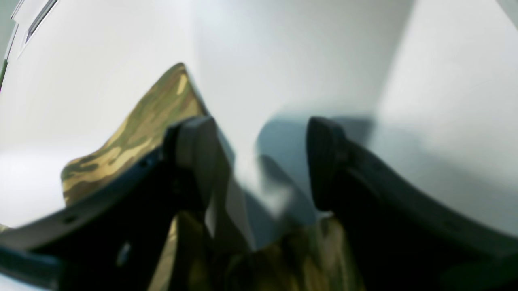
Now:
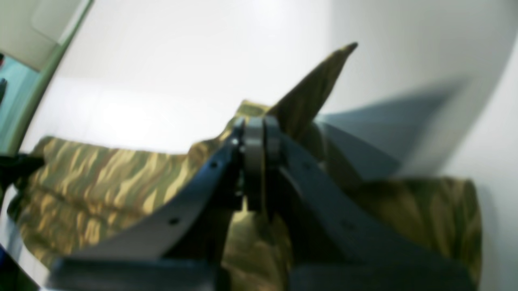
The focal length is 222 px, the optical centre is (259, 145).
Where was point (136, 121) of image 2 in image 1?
[42, 199]
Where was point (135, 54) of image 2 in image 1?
[29, 116]
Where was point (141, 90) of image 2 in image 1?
[40, 160]
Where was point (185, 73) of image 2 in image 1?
[73, 127]
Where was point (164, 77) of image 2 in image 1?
[57, 137]
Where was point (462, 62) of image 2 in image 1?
[376, 15]
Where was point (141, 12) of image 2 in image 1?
[28, 64]
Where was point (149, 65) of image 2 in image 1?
[42, 126]
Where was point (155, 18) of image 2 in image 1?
[39, 67]
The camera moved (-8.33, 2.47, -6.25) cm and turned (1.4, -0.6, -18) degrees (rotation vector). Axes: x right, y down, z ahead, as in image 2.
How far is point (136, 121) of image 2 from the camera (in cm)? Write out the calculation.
In image 1: (42, 199)
Lens distortion: small
Without the rotation = (42, 199) rotated by (-1.4, 0.6, 18) degrees = (39, 135)
Shift in x = 39 − 136 = -97 px
Pixels from centre = 39 − 259 = -220 px
Depth = (focal length × move right − pixels from centre × move ahead) ÷ shift = (222 × (-8.33) − (-220) × (-6.25)) ÷ (-97) = (-1849.26 − 1375) ÷ (-97) = -3224.26 ÷ (-97) = 33.2 cm
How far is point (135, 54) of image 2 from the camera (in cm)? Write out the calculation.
In image 1: (29, 116)
Lens distortion: small
Without the rotation = (29, 116) rotated by (-1.4, 0.6, 18) degrees = (54, 54)
Shift in x = 54 − 135 = -81 px
Pixels from centre = 54 − 259 = -205 px
Depth = (focal length × move right − pixels from centre × move ahead) ÷ shift = (222 × (-8.33) − (-205) × (-6.25)) ÷ (-81) = (-1849.26 − 1281.25) ÷ (-81) = -3130.51 ÷ (-81) = 38.6 cm
